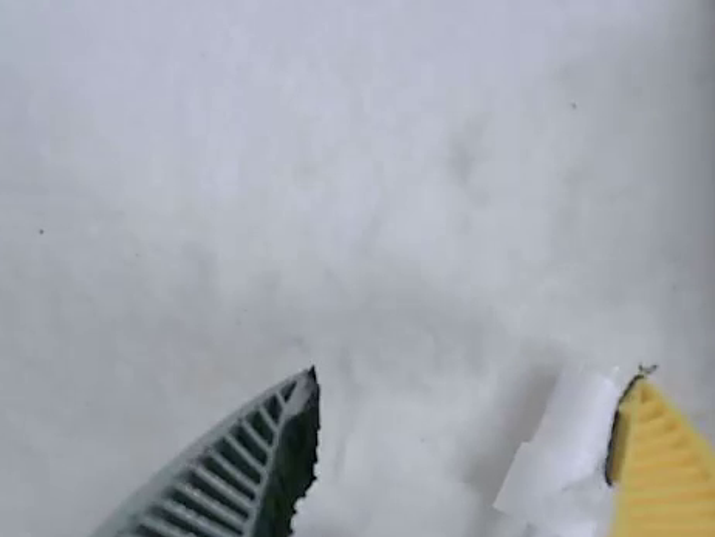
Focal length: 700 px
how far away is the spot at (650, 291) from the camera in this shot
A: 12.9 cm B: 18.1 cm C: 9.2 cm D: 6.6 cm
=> B
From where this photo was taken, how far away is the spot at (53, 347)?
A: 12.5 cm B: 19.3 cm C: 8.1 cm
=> B
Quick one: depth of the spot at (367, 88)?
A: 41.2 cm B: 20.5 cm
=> B
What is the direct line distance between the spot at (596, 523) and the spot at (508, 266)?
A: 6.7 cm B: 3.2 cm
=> A
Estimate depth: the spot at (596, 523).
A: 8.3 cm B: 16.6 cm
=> B
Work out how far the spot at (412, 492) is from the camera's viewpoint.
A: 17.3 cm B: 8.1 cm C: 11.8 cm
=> A
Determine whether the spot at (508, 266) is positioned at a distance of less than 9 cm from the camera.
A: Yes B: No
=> B
